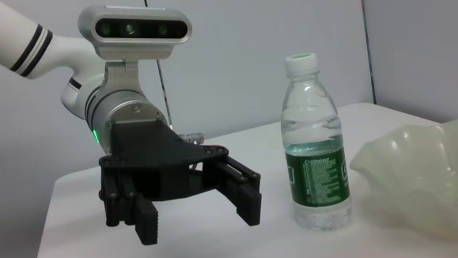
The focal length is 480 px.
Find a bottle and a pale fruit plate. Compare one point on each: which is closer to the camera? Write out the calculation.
Bottle: pixel (311, 127), depth ~ 47.0 cm
Pale fruit plate: pixel (409, 165), depth ~ 54.5 cm
Comparison: 47.0 < 54.5
Closer: bottle
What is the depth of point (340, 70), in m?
0.922
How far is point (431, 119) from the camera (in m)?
0.784
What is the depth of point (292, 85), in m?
0.481
